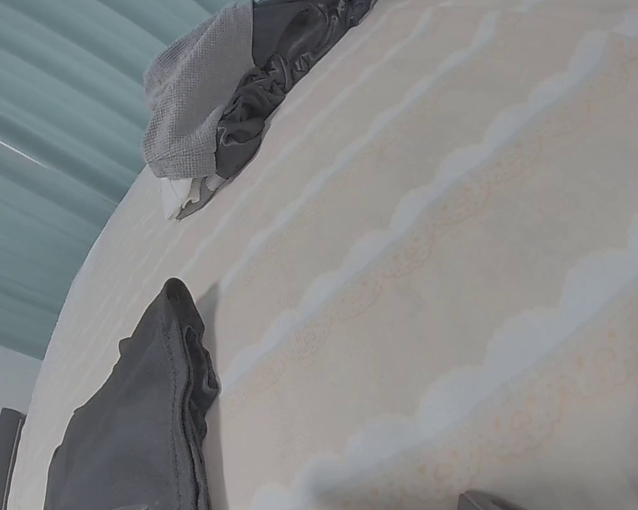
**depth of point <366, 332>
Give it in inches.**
Approx. 5 inches.

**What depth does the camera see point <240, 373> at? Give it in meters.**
Approx. 0.16 meters.

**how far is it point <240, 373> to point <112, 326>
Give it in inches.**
Approx. 13 inches.

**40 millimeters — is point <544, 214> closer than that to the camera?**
No.

